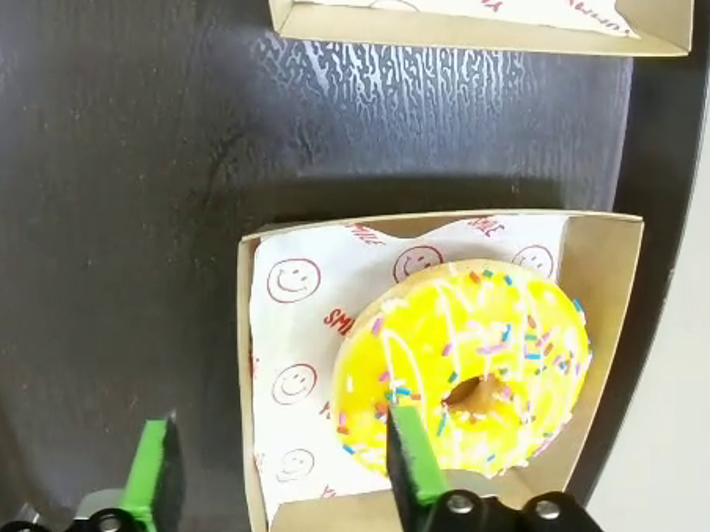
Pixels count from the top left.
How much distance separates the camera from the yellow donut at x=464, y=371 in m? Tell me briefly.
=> The camera sees the yellow donut at x=464, y=371 at a depth of 0.178m.
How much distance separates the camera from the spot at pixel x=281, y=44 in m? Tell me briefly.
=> The camera sees the spot at pixel x=281, y=44 at a depth of 0.163m.
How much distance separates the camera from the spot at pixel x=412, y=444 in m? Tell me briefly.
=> The camera sees the spot at pixel x=412, y=444 at a depth of 0.125m.
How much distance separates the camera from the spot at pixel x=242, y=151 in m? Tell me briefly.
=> The camera sees the spot at pixel x=242, y=151 at a depth of 0.174m.
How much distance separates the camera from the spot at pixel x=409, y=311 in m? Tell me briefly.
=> The camera sees the spot at pixel x=409, y=311 at a depth of 0.171m.
